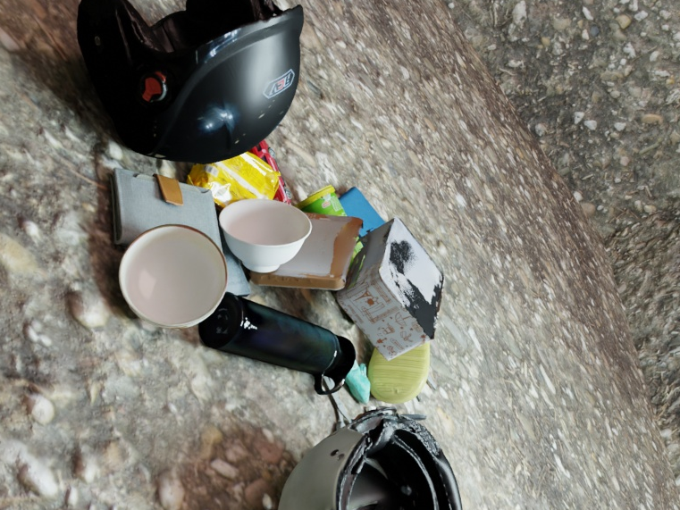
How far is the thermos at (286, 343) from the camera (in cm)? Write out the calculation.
Edges: (209, 316), (352, 368)
Real size across the view ≈ 19.1 cm
Size in the image = √((352 - 209)² + (368 - 316)²) = 152 px
Focal length ≈ 820 px
Depth = focal length · real size / size in the image = 820 · 19.1 / 152 = 103.0 cm
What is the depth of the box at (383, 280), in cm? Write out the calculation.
Edges: (362, 248), (433, 337)
Real size across the view ≈ 16.1 cm
Size in the image = √((433 - 362)² + (337 - 248)²) = 114 px
Depth = focal length · real size / size in the image = 820 · 16.1 / 114 = 115.8 cm
